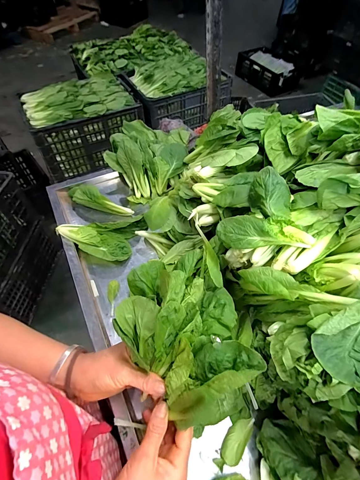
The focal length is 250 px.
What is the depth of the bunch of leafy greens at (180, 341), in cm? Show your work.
Opposite edges: (150, 260), (223, 419)
Real span ≈ 21.2 cm
Span in the image = √((223 - 150)² + (419 - 260)²) = 175 px
Depth = focal length × real span / span in the image = 250 × 21.2 / 175 = 30.3 cm
